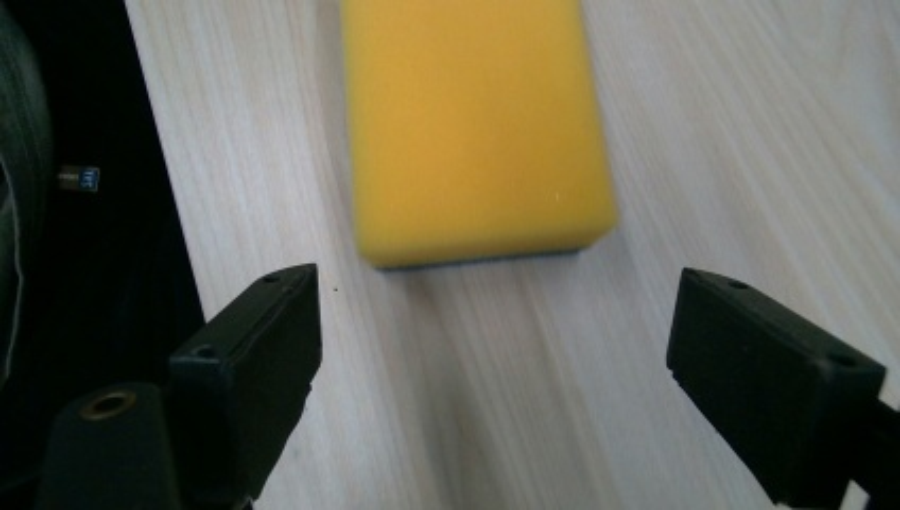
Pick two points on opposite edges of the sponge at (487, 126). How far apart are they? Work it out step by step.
True size ≈ 6.7 cm
Endpoints: (350, 135), (598, 119)
Size in pixels = √((598 − 350)² + (135 − 119)²) = 249 px
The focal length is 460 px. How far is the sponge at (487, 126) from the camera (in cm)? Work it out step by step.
Depth = focal length × true size / size in pixels = 460 × 6.7 / 249 = 12.4 cm
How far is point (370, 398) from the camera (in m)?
0.15
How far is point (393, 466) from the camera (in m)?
0.14
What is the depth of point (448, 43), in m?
0.13
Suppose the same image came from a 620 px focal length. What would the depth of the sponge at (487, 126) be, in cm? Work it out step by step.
Depth = focal length × true size / size in pixels = 620 × 6.7 / 249 = 16.7 cm
